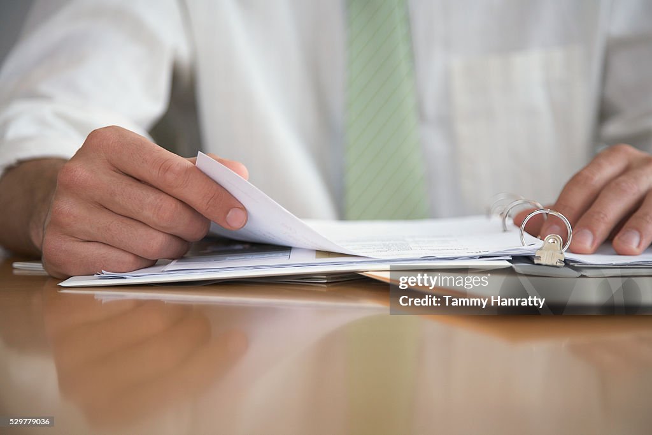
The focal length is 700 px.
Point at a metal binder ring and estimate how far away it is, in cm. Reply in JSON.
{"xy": [553, 214], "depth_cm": 36.0}
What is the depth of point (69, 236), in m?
0.37
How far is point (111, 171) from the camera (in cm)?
37.1
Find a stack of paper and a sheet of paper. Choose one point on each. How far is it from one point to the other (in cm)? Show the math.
Stack of paper: pixel (325, 244), depth ≈ 33.7 cm
Sheet of paper: pixel (257, 272), depth ≈ 33.5 cm
Difference across the image ≈ 3.5 cm
Depth difference = 33.7 − 33.5 = 0.2 cm
Distance = √(difference across the image² + depth difference²) = √(3.5² + 0.2²) = 3.5 cm
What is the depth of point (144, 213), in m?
0.36
